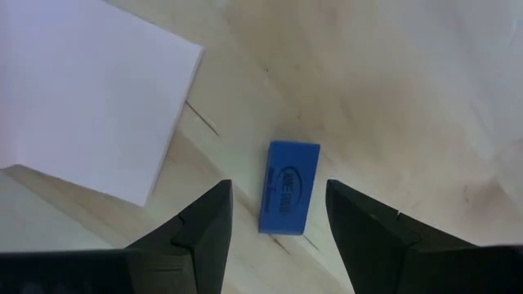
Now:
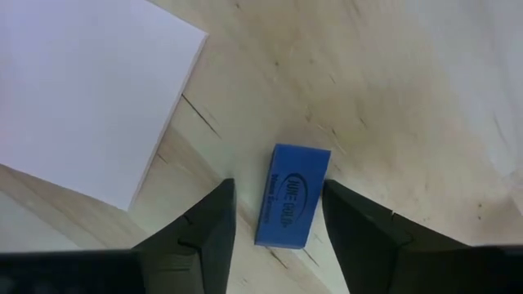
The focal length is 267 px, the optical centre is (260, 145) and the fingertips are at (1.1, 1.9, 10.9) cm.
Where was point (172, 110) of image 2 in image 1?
[178, 116]
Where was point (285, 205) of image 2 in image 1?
[283, 195]
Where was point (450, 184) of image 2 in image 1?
[435, 171]
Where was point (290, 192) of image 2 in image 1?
[286, 183]
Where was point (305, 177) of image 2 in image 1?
[298, 169]
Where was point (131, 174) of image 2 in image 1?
[146, 174]
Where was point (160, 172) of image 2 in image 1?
[171, 171]
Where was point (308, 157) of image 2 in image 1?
[300, 151]
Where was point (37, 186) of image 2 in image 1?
[67, 189]
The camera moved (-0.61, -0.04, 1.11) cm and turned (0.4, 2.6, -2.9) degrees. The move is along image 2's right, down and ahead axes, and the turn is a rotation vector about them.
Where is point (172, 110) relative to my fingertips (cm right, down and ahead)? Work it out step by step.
In image 1: (178, 116)
Lens distortion: small
With the camera's turn undone = (178, 116) rotated by (-0.4, -2.6, 2.9) degrees = (166, 113)
Parallax in x = 166 - 172 = -6 px, too small to triangulate
Depth: about 9.0 cm
Right of the camera = (x - centre x) * depth / focal length = (172 - 260) * 9.0 / 267 = -3.0 cm
Down from the camera = (y - centre y) * depth / focal length = (110 - 145) * 9.0 / 267 = -1.2 cm
From the fingertips = (right, down, depth) - fingertips = (-3.0, -1.2, 9.0) - (1.1, 1.9, 10.9) = (-4.1, -3.1, -1.9) cm
Between the fingers? no
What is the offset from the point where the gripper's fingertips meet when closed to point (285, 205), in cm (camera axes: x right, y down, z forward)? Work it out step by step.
In image 1: (283, 195)
Lens distortion: small
With the camera's turn undone = (283, 195) rotated by (-0.4, -2.6, 2.9) degrees = (268, 198)
Parallax in x = 268 - 285 = -17 px
Pixels from centre = 268 - 260 = 8 px
Depth = (focal length * move right - pixels from centre * move ahead) / parallax = (267 * (-0.61) - 8 * 1.11) / (-17) = (-162.87 - 8.88) / (-17) = -171.75 / (-17) = 10.1 cm
Right of the camera = (x - centre x) * depth / focal length = (285 - 260) * 10.1 / 267 = 0.9 cm
Down from the camera = (y - centre y) * depth / focal length = (205 - 145) * 10.1 / 267 = 2.3 cm
From the fingertips = (right, down, depth) - fingertips = (0.9, 2.3, 10.1) - (1.1, 1.9, 10.9) = (-0.2, 0.4, -0.8) cm
Between the fingers? yes
